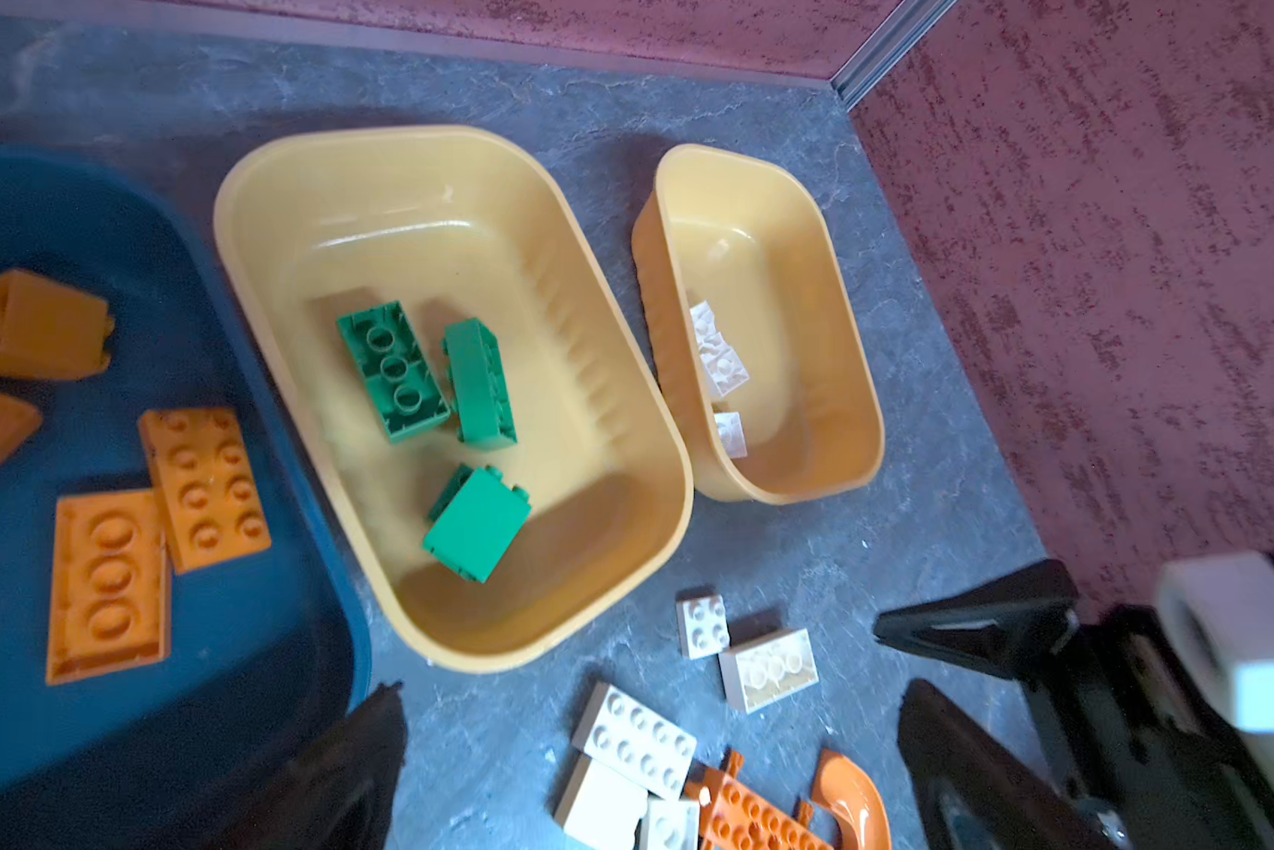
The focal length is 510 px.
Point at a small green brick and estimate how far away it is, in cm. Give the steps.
Location: (404, 391)
Endpoints: (367, 310), (423, 431)
Size in pixels = √((423 − 367)² + (431 − 310)²) = 133 px
Real size ≈ 6.7 cm
Distance = focal length × real size / size in pixels = 510 × 6.7 / 133 = 25.7 cm
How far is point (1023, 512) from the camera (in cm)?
57.5
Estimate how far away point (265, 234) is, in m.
0.237
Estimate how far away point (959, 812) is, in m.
0.079
